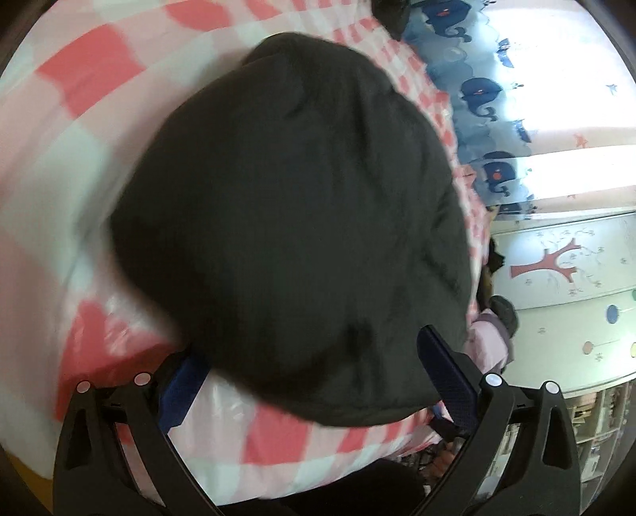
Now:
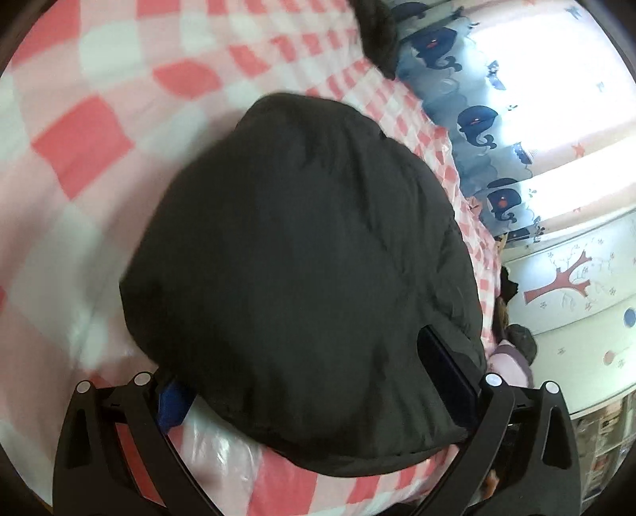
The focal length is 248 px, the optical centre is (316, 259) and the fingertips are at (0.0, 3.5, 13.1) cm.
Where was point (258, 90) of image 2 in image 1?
[268, 31]
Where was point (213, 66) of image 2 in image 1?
[226, 6]
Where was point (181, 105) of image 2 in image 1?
[193, 37]
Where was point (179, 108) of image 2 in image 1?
[191, 39]
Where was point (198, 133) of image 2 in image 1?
[209, 62]
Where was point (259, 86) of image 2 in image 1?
[268, 28]
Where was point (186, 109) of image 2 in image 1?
[198, 40]
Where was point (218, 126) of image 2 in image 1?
[228, 58]
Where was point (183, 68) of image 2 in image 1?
[197, 5]
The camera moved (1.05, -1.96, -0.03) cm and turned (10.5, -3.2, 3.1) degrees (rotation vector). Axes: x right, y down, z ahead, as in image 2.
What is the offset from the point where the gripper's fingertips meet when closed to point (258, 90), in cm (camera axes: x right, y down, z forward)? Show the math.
Match in image 1: (268, 31)
Lens distortion: too large to triangulate
Depth ≈ 22.2 cm
Right of the camera ≈ -6.3 cm
Down from the camera ≈ -18.7 cm
From the fingertips = (right, down, depth) - fingertips = (-6.3, -18.7, 22.2) - (0.0, 3.5, 13.1) = (-6.3, -22.2, 9.1) cm
Between the fingers? no
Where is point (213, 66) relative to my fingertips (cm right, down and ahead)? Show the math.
Match in image 1: (226, 6)
Lens distortion: too large to triangulate
Depth ≈ 16.7 cm
Right of the camera ≈ -9.8 cm
Down from the camera ≈ -18.3 cm
From the fingertips = (right, down, depth) - fingertips = (-9.8, -18.3, 16.7) - (0.0, 3.5, 13.1) = (-9.8, -21.8, 3.6) cm
Between the fingers? no
